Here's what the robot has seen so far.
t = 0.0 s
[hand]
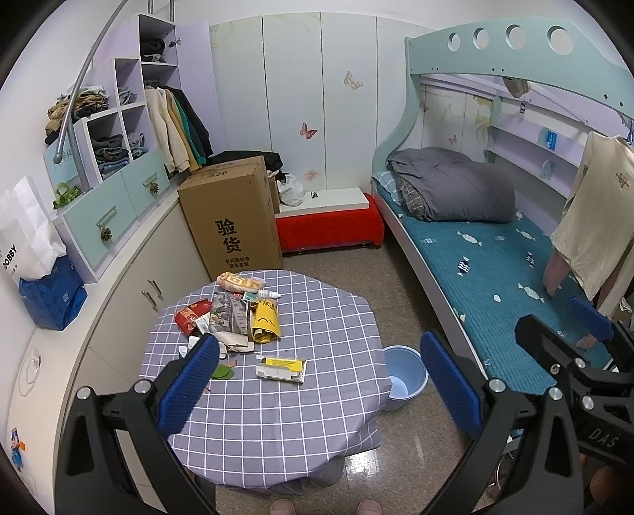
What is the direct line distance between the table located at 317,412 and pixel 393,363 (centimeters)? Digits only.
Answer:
73.6
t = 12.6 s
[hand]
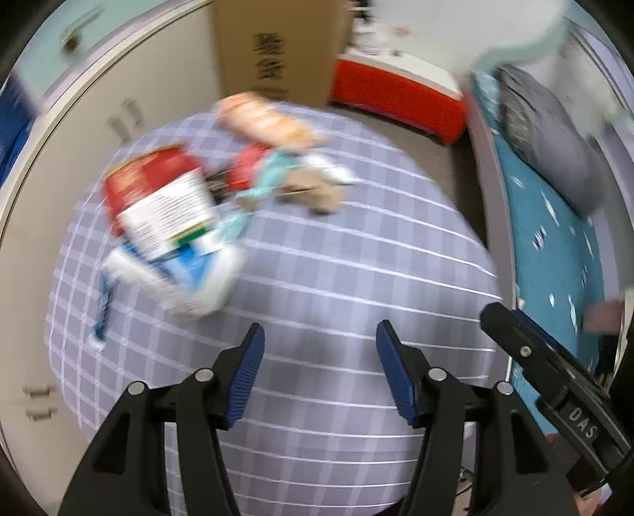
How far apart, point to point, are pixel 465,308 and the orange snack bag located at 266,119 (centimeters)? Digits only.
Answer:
30.6
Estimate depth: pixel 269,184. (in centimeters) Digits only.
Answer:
24.5
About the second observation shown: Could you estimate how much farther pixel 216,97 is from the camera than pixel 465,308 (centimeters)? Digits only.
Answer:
57.1
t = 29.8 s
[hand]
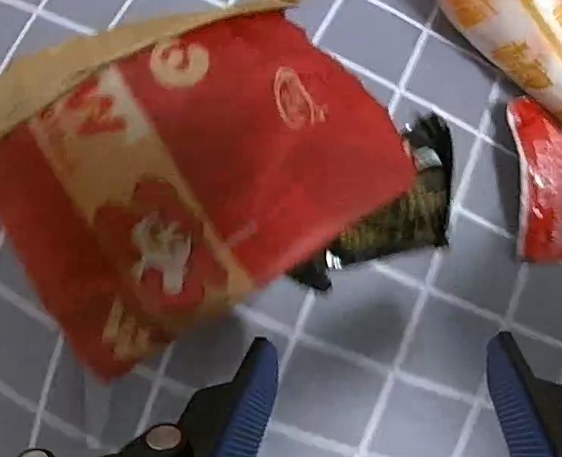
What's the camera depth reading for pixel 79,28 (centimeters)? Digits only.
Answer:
16.2
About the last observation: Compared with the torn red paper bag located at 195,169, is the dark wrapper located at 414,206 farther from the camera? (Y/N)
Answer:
Y
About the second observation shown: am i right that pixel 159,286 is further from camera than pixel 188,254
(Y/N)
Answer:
N
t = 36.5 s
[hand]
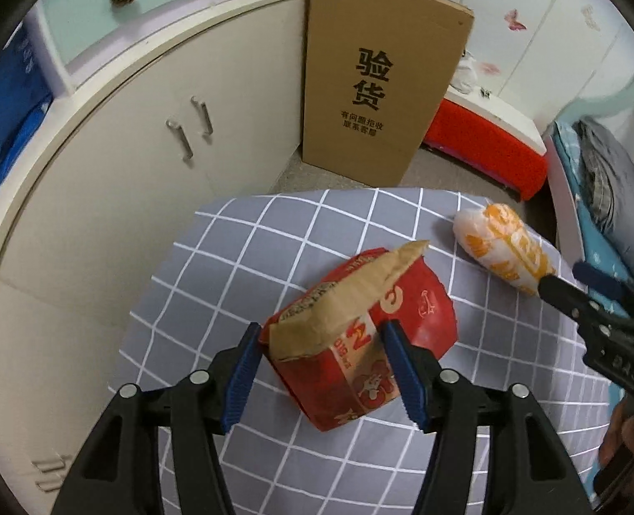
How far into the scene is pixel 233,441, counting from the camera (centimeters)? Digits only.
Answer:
12.7
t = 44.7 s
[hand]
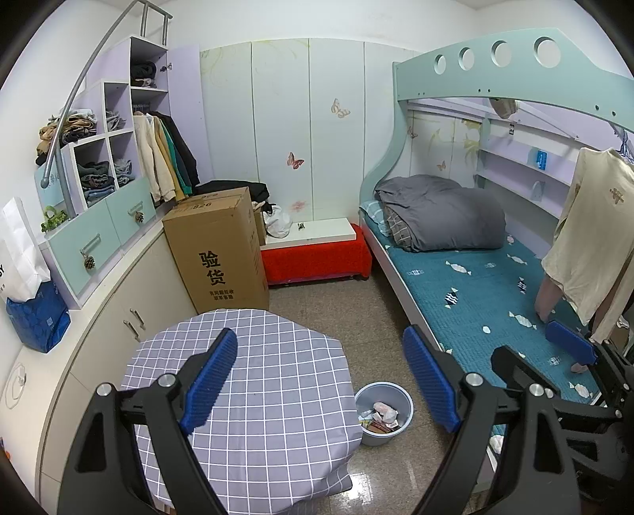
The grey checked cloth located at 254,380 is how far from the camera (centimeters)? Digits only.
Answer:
48.2
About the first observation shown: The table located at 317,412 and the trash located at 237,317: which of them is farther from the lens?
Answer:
trash
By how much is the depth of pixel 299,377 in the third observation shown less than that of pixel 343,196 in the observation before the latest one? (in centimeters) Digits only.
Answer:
4.2
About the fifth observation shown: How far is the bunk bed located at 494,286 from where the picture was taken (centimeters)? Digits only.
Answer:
108.7
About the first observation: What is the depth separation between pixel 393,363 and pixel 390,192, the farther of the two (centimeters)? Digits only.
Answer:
65.7
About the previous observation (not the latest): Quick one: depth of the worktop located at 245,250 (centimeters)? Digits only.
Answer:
17.7
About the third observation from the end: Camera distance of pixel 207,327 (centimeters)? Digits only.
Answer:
15.5
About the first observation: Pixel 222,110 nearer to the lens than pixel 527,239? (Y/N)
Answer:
N
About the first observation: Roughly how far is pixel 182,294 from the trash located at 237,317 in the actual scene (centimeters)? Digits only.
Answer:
75.9
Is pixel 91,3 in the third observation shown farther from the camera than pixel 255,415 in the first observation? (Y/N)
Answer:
N
